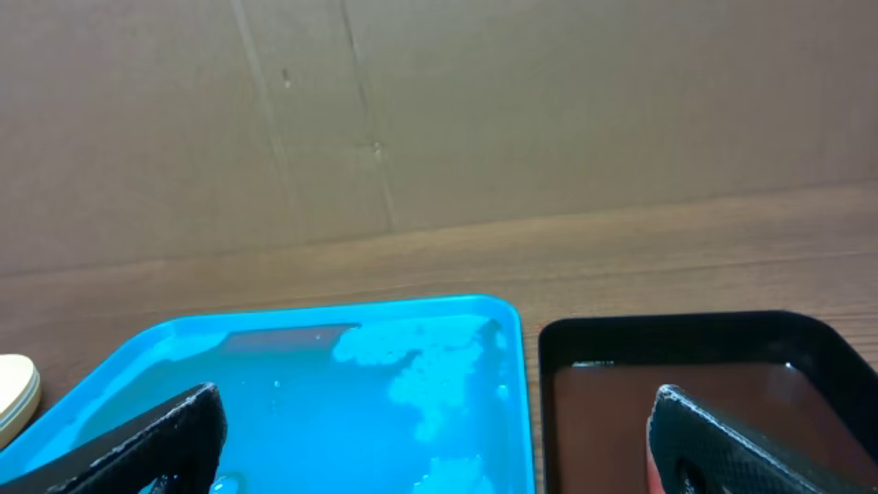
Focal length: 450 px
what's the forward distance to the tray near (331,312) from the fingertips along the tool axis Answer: approximately 321 mm
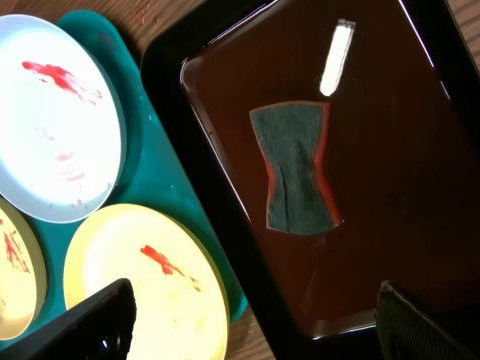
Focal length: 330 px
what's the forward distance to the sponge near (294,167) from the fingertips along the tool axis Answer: approximately 133 mm
